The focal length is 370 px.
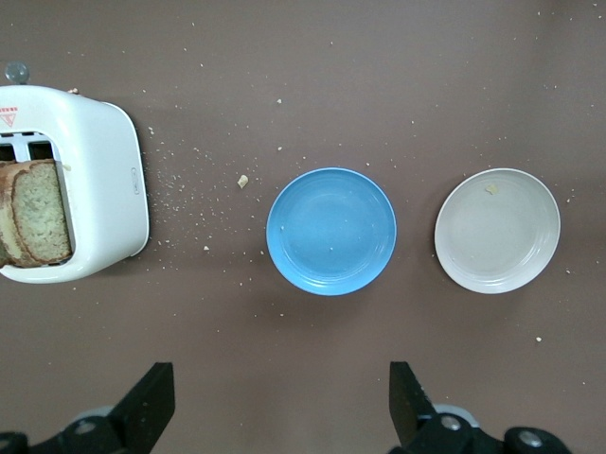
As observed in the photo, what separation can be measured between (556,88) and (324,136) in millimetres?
357

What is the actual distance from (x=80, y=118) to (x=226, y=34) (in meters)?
0.243

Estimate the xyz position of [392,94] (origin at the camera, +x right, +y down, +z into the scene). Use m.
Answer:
(0.129, -0.205, 0.547)

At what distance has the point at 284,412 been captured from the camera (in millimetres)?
637

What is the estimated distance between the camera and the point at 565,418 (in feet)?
2.122

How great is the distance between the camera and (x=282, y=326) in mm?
609

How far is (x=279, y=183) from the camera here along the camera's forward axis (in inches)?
22.37

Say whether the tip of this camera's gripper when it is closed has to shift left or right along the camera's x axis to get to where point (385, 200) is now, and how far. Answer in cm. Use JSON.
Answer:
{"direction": "right", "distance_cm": 12.9}

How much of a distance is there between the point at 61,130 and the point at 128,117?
0.472 ft

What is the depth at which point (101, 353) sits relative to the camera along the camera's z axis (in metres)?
0.612

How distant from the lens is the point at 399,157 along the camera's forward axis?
1.847ft

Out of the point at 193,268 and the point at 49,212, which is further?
the point at 193,268

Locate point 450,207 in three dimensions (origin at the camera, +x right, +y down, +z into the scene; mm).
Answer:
(223, -36, 566)

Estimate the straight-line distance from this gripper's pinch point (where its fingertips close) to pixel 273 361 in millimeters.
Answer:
485

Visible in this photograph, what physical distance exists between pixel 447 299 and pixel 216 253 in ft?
1.262

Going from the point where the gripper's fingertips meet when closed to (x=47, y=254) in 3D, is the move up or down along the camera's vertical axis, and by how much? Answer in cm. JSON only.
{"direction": "up", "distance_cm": 3.7}

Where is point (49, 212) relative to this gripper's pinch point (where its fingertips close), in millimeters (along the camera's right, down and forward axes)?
(-268, -83, 230)

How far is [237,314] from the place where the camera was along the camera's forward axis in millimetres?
604

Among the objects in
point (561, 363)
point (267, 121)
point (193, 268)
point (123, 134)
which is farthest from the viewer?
point (561, 363)

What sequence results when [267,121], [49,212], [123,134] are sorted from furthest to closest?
[267,121] > [123,134] > [49,212]

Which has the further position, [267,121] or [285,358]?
[285,358]

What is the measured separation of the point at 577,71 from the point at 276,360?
651 millimetres

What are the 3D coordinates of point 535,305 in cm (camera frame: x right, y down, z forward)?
(38.3, 12.5, 60.8)

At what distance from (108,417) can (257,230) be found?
0.471 meters

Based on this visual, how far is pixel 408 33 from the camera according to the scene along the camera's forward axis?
0.533 meters

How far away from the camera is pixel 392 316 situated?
0.608 m

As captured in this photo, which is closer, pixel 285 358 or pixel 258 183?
pixel 258 183
